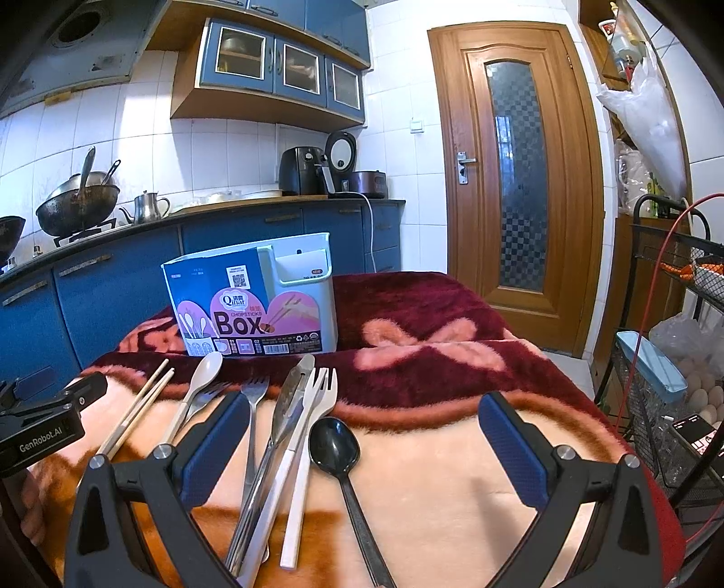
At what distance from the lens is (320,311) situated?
0.887ft

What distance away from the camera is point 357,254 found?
1.282 m

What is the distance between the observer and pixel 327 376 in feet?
0.745

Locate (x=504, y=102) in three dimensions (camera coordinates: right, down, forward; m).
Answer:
(0.731, -1.093, 0.980)

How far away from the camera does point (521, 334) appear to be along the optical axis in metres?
1.367

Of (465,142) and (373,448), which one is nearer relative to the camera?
(373,448)

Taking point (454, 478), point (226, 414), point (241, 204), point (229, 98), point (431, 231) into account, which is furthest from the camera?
point (431, 231)

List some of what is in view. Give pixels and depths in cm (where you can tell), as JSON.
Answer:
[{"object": "black spoon", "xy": [335, 448], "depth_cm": 14.6}, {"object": "wooden door", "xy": [516, 181], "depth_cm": 113.0}, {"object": "wire rack", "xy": [641, 401]}, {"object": "white fork", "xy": [325, 401], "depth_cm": 19.9}]

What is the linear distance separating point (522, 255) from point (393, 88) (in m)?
1.241

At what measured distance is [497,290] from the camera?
137.8 centimetres

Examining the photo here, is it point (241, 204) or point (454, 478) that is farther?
point (241, 204)

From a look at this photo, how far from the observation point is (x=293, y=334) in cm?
27.2

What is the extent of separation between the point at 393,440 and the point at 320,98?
154.1cm

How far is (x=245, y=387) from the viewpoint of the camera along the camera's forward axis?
0.209 m

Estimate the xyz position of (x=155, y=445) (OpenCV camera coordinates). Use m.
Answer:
(-0.154, 0.098, 0.146)

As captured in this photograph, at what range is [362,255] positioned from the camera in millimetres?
1314

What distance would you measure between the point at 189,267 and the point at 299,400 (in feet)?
0.563

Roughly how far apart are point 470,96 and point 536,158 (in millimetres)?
477
